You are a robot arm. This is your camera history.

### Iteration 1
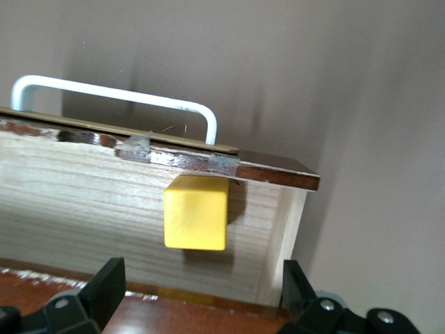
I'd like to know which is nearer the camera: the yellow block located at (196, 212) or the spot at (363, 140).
The yellow block located at (196, 212).
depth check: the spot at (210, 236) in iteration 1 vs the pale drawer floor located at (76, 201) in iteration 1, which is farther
The pale drawer floor located at (76, 201) in iteration 1.

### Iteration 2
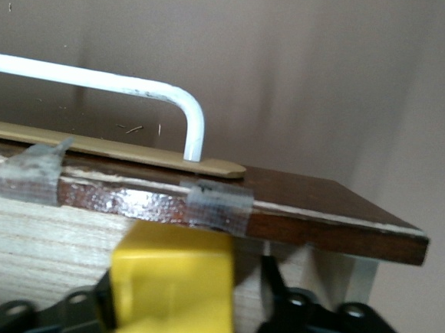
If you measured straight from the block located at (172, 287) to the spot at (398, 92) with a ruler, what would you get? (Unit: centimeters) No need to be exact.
25 cm.

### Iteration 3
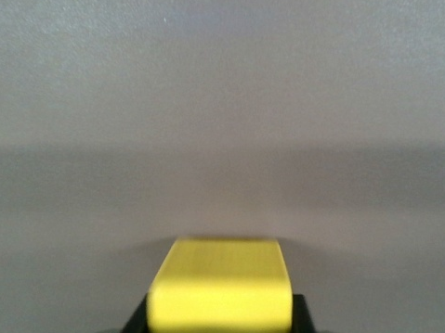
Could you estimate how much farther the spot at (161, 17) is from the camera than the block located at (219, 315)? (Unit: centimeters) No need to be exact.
3 cm.
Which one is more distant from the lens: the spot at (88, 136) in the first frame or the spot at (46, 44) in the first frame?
The spot at (46, 44) in the first frame.
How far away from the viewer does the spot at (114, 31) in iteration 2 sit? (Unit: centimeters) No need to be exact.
26 cm.
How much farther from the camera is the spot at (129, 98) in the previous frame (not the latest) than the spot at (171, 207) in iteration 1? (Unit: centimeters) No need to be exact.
6 cm.
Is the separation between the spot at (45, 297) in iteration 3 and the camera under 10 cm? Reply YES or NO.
NO.
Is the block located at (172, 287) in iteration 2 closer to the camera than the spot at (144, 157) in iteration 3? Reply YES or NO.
YES.
